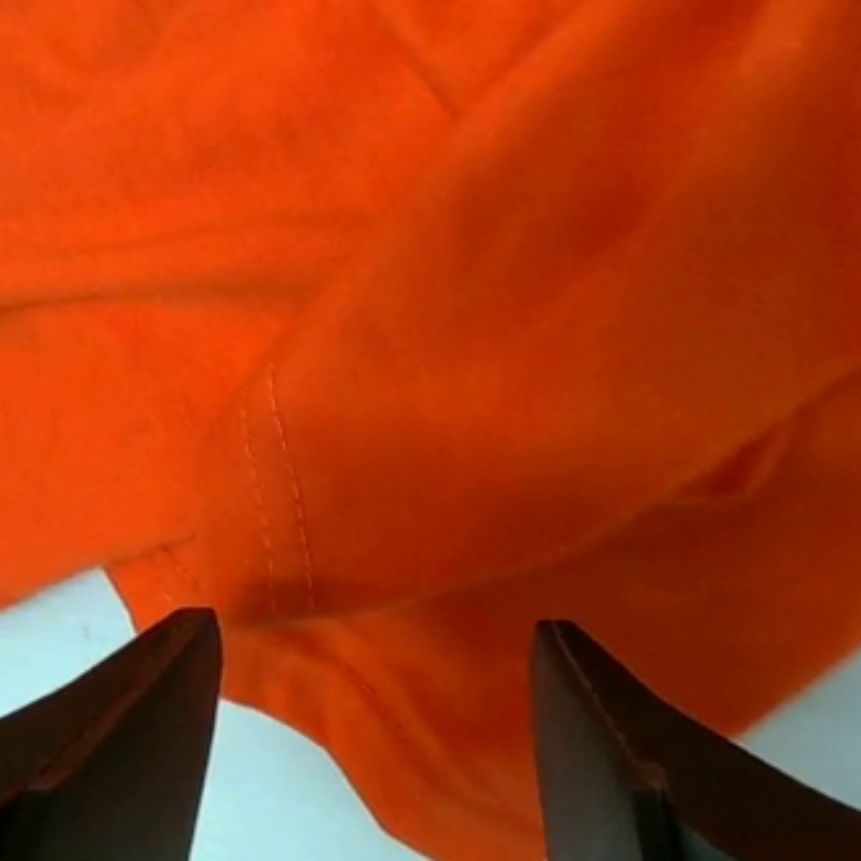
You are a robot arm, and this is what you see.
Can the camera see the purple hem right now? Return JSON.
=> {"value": false}
